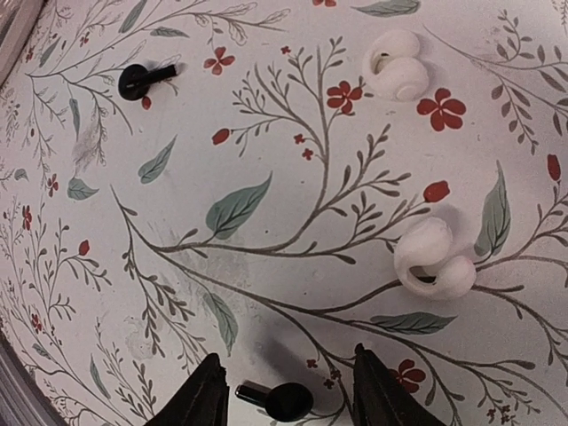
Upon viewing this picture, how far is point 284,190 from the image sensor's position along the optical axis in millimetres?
107

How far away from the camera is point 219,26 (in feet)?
0.395

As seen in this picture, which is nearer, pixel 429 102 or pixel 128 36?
pixel 429 102

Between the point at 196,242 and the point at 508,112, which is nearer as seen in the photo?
the point at 508,112

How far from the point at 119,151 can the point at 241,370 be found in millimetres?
117

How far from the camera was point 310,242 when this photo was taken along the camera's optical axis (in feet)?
0.341

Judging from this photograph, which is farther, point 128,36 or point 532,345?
point 128,36

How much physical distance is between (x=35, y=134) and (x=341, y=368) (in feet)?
0.801

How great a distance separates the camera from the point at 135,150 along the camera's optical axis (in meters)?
0.130

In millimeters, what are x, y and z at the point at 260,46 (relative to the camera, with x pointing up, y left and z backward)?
(69, 10, -114)

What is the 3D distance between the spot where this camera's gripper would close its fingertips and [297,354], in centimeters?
1.0

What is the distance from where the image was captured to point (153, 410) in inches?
4.82

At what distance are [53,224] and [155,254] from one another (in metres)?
0.092

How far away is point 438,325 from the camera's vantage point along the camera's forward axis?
0.089 m

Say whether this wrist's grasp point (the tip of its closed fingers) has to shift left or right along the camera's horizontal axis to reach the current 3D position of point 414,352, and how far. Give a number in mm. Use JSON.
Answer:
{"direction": "right", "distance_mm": 43}

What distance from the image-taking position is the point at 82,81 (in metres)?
0.150

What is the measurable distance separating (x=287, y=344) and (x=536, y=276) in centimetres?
9.4

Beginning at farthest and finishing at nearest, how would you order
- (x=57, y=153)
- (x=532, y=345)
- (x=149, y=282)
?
(x=57, y=153) > (x=149, y=282) > (x=532, y=345)

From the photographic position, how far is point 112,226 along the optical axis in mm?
133

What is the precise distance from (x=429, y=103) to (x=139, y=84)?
121mm

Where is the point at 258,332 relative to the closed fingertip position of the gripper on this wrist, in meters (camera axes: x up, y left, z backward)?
(0.007, 0.011, -0.014)

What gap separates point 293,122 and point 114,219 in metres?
0.097

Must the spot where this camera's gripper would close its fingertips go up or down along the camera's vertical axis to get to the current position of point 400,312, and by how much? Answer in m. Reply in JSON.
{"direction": "up", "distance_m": 0.018}

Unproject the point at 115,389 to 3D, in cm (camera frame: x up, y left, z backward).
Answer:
(-9.9, 9.5, -13.1)

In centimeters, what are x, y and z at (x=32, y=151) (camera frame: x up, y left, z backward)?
(4.4, 18.6, -16.6)

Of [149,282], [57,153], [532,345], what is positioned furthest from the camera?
[57,153]

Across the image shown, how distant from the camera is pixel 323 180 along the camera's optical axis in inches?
4.07
